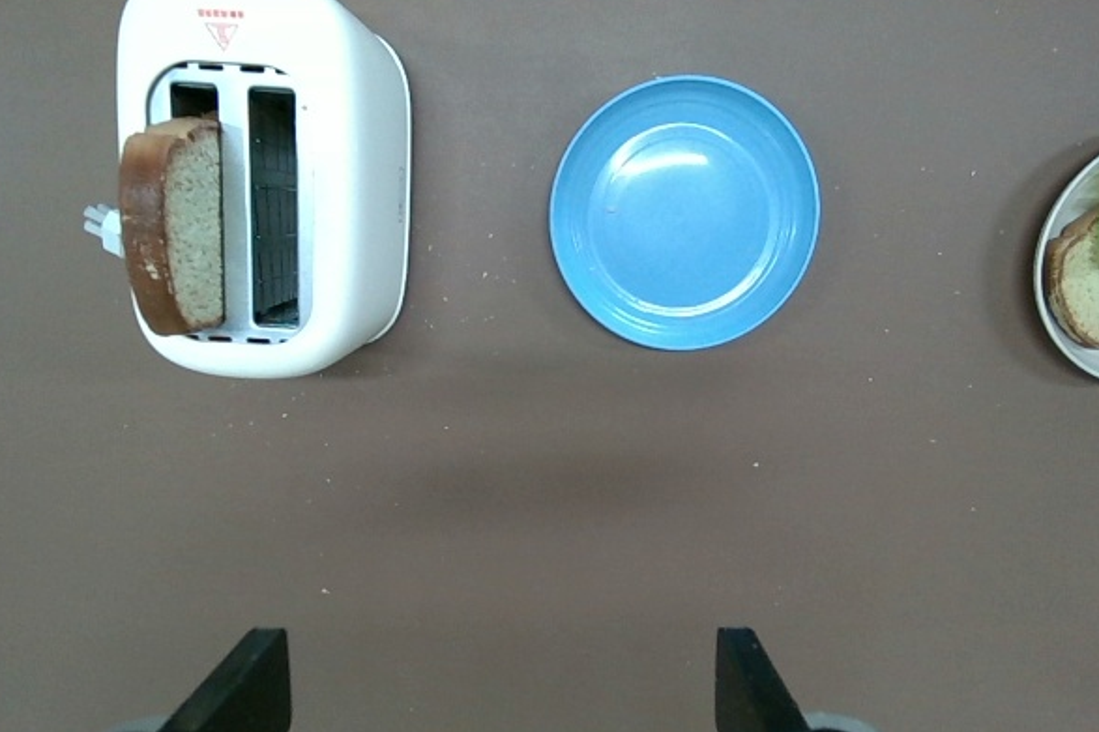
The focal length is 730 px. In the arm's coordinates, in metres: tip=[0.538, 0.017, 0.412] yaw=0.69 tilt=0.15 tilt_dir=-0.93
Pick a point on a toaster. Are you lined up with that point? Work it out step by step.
Toaster: pixel (358, 175)
Spot straight below the gripper: (541, 322)
Offset right in the image ≈ -0.097 m
Offset up in the image ≈ 0.111 m
Image right, in the arm's axes = (cos(yaw), sin(yaw)) = (cos(0.69), sin(0.69)) = (0.771, 0.637)
Image up, in the arm's axes = (-sin(yaw), cos(yaw)) = (-0.637, 0.771)
Move = offset right × image right + offset up × image up = -0.097 × (0.771, 0.637) + 0.111 × (-0.637, 0.771) = (-0.145, 0.024) m
Goal = tip + move = (0.538, 0.017) + (-0.145, 0.024) = (0.393, 0.041) m
Length of the move = √((-0.145)² + 0.024²) = 0.147 m
Lined up (within 0.02 m)? 0.147 ≥ 0.02, so no
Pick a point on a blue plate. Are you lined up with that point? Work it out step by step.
Blue plate: pixel (686, 212)
Spot straight below the gripper: (541, 322)
Offset right in the image ≈ 0.111 m
Offset up in the image ≈ 0.082 m
Image right, in the arm's axes = (cos(yaw), sin(yaw)) = (cos(0.69), sin(0.69)) = (0.771, 0.637)
Image up, in the arm's axes = (-sin(yaw), cos(yaw)) = (-0.637, 0.771)
Move = offset right × image right + offset up × image up = 0.111 × (0.771, 0.637) + 0.082 × (-0.637, 0.771) = (0.033, 0.134) m
Goal = tip + move = (0.538, 0.017) + (0.033, 0.134) = (0.571, 0.151) m
Length of the move = √(0.033² + 0.134²) = 0.138 m
Lined up (within 0.02 m)? 0.138 ≥ 0.02, so no
